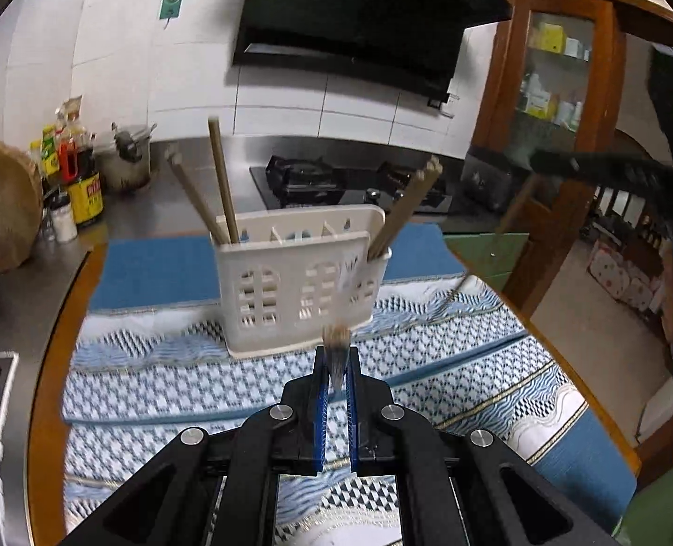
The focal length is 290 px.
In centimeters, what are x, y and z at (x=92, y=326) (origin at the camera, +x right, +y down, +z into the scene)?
(-32.6, 6.8, 27.7)

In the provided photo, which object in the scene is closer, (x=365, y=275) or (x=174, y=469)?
(x=174, y=469)

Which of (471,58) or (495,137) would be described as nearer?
(471,58)

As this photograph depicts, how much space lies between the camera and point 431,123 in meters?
1.176

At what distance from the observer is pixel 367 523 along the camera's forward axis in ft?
0.580

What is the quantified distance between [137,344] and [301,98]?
0.983m

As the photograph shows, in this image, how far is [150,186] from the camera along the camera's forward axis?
0.732m

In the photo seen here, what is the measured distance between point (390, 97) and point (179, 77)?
830 mm

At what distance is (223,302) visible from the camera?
26.5 centimetres

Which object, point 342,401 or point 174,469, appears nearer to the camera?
point 174,469

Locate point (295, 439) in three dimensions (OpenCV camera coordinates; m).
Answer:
(-0.012, 0.047, 0.072)

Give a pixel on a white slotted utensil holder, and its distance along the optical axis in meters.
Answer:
[304,279], 0.276 meters

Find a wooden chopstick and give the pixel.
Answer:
(336, 349)

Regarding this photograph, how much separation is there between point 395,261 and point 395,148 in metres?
0.852

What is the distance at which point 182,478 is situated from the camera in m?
0.048

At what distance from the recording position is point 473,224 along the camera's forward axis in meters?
0.903

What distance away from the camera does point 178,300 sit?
1.164 ft

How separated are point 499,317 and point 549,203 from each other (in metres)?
0.979

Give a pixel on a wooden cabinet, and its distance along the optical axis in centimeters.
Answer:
(555, 120), 90.6 centimeters

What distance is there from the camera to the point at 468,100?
1156 millimetres
